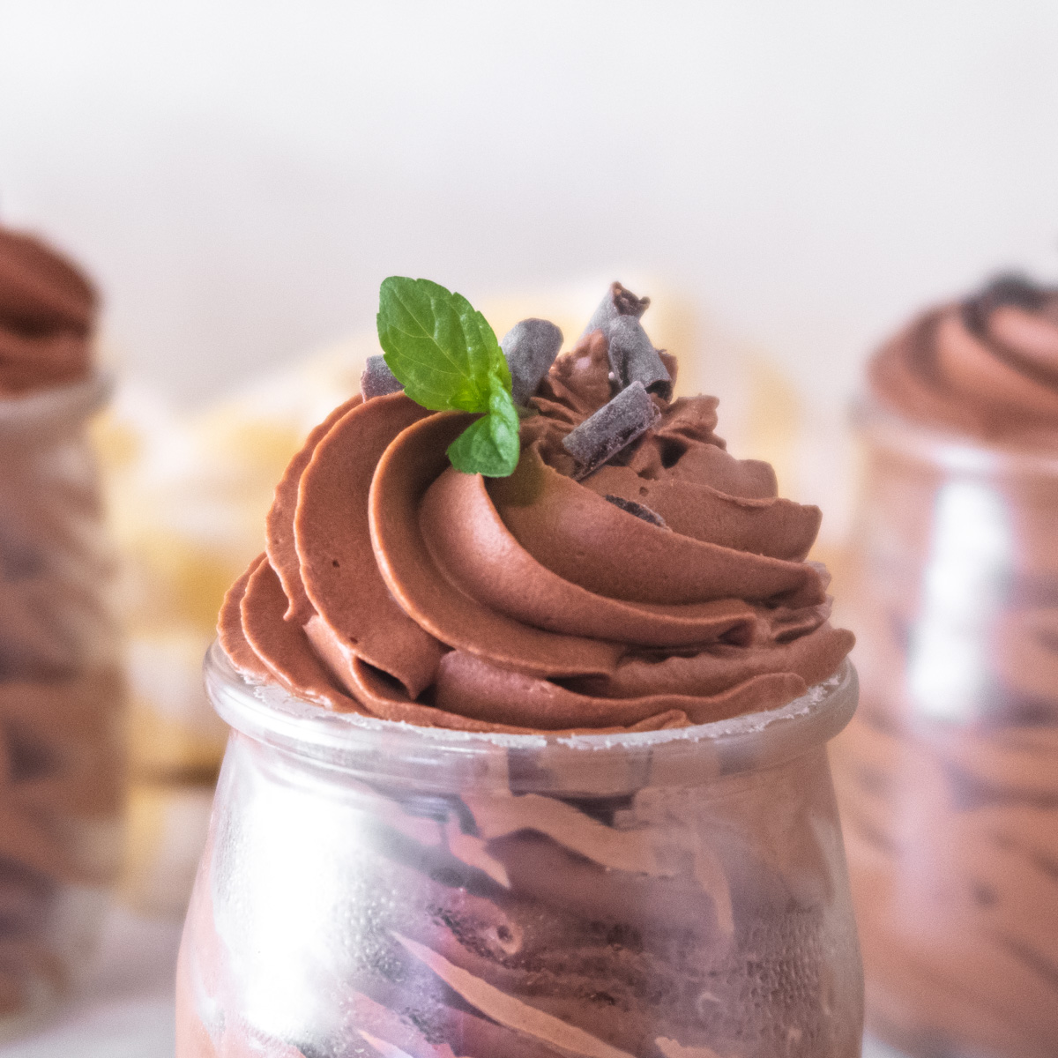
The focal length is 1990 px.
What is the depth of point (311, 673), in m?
0.197
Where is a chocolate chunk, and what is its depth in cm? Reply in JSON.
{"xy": [612, 428], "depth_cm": 20.5}
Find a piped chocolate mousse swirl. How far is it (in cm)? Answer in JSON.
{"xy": [536, 559], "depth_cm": 20.1}
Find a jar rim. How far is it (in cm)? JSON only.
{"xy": [580, 751], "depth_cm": 18.0}
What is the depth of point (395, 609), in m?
0.197
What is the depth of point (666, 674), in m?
0.196
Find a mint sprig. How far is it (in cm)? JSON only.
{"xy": [451, 368], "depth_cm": 20.2}
